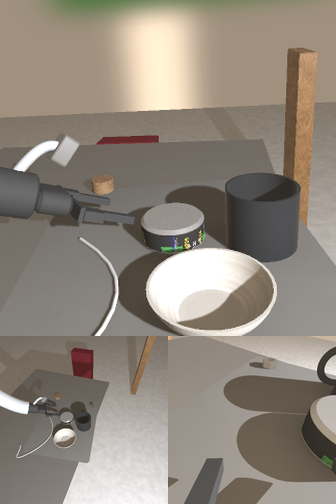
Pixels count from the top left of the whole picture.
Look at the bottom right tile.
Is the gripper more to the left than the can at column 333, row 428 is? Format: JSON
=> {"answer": true}
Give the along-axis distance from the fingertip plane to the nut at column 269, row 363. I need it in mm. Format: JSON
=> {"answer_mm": 206}
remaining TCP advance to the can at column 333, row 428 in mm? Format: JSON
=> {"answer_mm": 22}
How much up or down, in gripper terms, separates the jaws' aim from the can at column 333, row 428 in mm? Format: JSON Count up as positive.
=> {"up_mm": 19}
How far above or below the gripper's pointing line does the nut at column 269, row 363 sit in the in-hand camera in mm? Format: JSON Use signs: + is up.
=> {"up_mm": 83}
